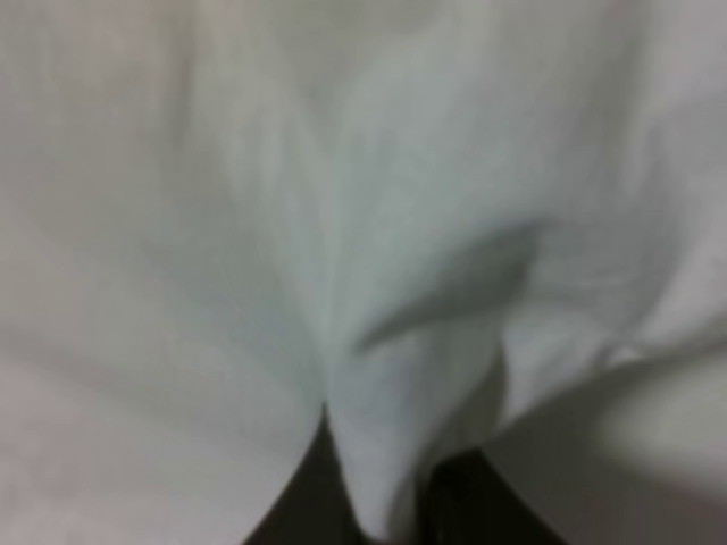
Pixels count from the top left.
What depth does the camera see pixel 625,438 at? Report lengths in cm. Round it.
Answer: about 12 centimetres
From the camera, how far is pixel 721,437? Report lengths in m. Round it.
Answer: about 0.10 metres
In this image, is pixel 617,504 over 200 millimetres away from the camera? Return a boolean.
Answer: false
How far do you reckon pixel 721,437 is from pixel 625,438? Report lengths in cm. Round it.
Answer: about 2 centimetres
